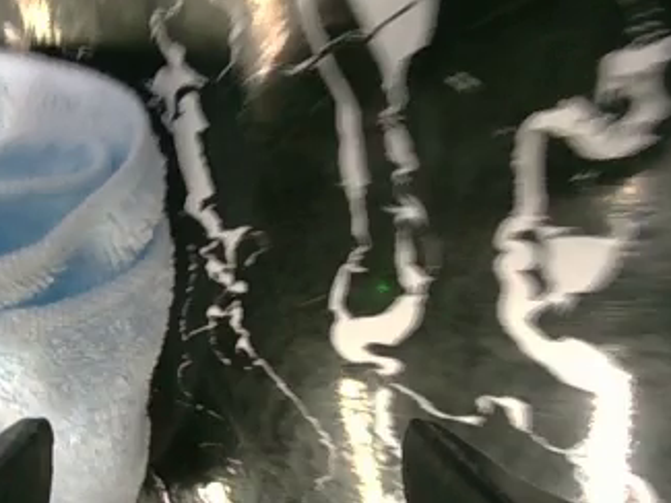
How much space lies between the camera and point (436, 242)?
17.3 centimetres

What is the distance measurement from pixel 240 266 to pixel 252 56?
51mm

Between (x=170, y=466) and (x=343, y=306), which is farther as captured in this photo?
(x=170, y=466)

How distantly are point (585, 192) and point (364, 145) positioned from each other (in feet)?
0.139

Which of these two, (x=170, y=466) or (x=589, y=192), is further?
(x=170, y=466)

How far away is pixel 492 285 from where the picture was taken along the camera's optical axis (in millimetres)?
175

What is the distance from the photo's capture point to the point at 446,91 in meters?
0.154

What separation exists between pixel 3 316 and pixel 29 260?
1.3 centimetres

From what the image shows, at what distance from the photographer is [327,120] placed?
0.163 m

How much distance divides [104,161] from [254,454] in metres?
0.101

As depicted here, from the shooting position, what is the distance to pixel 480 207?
0.166m

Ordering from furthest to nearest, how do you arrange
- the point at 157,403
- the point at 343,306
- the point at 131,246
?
the point at 157,403
the point at 343,306
the point at 131,246

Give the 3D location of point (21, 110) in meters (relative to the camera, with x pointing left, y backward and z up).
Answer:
(0.067, -0.171, 0.031)

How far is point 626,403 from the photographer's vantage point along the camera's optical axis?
18.5 centimetres

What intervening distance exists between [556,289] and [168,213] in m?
0.086

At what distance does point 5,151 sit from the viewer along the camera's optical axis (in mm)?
168

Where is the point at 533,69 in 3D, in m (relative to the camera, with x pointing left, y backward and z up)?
(-0.034, -0.149, 0.031)

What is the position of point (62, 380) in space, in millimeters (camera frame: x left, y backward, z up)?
(57, -162, -27)

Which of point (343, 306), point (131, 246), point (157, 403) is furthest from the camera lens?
point (157, 403)

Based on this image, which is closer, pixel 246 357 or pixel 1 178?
pixel 1 178

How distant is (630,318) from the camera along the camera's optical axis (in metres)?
0.172

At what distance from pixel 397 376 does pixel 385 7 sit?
0.087 meters

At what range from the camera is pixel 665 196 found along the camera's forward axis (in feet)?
0.513
